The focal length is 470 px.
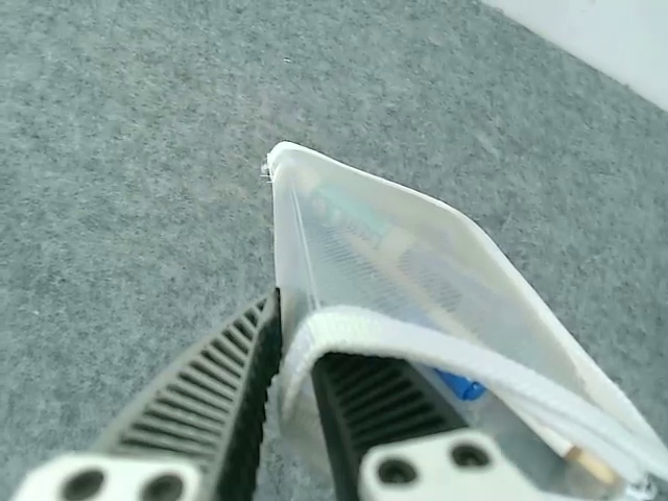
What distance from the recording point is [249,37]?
0.298 metres

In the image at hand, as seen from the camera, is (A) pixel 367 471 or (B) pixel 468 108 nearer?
(A) pixel 367 471

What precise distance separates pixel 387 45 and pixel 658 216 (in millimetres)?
218

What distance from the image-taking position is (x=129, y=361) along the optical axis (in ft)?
0.760

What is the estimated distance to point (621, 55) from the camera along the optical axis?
0.345 m

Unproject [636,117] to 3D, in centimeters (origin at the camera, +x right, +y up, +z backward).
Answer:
(22.3, 10.1, -34.7)

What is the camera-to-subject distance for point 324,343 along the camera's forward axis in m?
0.102

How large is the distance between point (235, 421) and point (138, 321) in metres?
0.169

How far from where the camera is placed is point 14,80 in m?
0.258

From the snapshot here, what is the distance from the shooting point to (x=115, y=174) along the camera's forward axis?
0.836 ft

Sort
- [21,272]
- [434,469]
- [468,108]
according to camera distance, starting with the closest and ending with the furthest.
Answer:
[434,469] → [21,272] → [468,108]

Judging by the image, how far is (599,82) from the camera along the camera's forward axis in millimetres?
350

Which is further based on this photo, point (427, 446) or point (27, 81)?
point (27, 81)

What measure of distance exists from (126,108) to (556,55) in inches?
11.82

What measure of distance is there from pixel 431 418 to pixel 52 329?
0.210 metres

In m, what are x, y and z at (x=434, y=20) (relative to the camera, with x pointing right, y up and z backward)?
(0.072, 0.166, -0.333)

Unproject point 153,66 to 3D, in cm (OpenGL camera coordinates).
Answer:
(-10.5, 11.1, -27.8)

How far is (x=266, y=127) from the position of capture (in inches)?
11.07

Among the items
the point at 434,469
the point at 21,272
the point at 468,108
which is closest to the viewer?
the point at 434,469

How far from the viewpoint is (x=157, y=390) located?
3.60 inches

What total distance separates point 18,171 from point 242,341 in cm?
20.7

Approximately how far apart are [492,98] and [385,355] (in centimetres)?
27.5

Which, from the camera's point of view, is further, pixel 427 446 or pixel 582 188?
pixel 582 188
